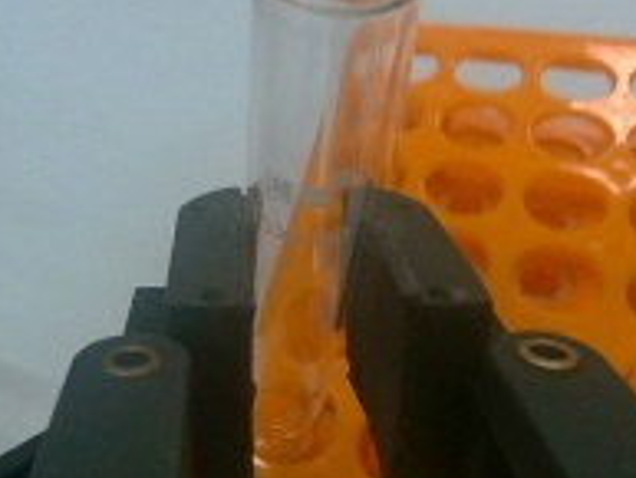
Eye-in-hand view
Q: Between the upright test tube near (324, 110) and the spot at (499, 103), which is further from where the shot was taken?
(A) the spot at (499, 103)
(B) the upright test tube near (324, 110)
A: (A)
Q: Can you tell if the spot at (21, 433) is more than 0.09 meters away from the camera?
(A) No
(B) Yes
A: (B)
